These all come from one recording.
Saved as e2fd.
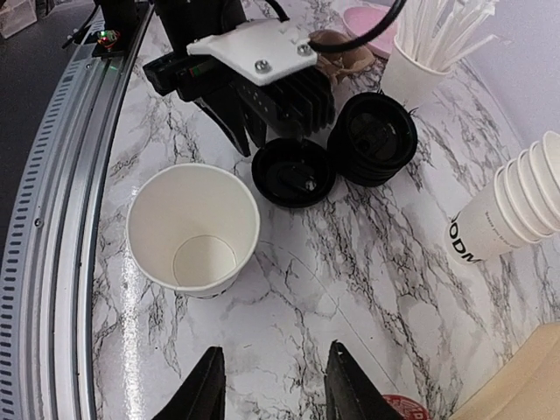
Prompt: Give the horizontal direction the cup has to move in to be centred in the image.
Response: Left.

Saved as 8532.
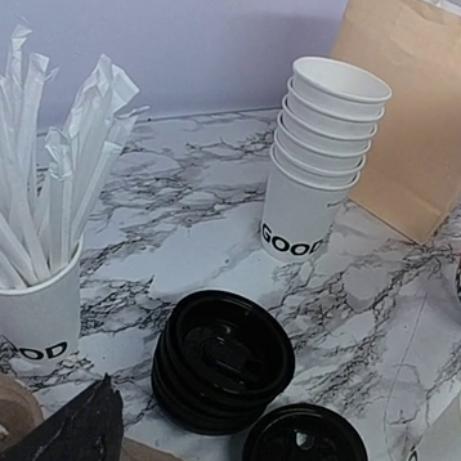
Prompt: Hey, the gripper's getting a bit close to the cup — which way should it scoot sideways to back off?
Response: Right.

